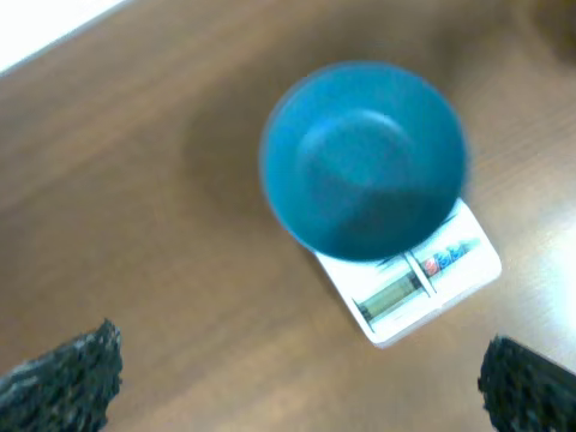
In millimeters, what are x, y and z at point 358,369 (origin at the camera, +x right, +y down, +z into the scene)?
(72, 157, 396)

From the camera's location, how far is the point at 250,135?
437 millimetres

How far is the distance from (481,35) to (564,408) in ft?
1.517

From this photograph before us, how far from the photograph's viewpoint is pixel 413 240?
12.71 inches

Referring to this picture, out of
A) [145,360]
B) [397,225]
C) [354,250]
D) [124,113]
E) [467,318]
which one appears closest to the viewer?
[354,250]

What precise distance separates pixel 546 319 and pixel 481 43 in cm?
30.7

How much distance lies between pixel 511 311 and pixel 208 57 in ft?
1.420

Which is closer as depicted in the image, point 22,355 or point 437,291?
point 437,291

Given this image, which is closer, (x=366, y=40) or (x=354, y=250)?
(x=354, y=250)

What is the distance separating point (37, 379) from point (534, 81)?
500 millimetres

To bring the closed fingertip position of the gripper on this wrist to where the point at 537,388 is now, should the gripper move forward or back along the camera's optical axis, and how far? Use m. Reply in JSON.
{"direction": "back", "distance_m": 0.020}

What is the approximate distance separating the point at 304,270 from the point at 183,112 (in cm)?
22.5

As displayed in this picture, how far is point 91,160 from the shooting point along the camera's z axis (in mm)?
451

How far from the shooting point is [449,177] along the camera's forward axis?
326 millimetres

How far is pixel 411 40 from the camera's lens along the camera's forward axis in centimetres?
43.3

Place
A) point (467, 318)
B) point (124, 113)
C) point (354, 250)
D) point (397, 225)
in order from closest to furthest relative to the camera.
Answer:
1. point (354, 250)
2. point (397, 225)
3. point (467, 318)
4. point (124, 113)

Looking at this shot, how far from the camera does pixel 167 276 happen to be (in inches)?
16.79

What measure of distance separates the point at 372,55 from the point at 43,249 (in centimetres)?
42.6

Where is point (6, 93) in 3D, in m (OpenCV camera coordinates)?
(-0.330, -0.144, 0.471)

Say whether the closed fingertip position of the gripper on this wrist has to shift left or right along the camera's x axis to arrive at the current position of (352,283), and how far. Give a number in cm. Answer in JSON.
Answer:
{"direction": "right", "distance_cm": 6.0}

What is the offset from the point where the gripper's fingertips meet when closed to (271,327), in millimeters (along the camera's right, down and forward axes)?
(-21, 82, 314)

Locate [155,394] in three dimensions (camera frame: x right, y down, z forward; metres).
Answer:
(-0.138, 0.187, 0.413)

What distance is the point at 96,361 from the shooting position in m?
0.086

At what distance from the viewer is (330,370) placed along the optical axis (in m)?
0.398

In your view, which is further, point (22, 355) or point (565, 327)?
point (22, 355)

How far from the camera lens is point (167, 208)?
1.430 feet

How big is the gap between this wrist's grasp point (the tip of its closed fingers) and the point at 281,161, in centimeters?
26.9
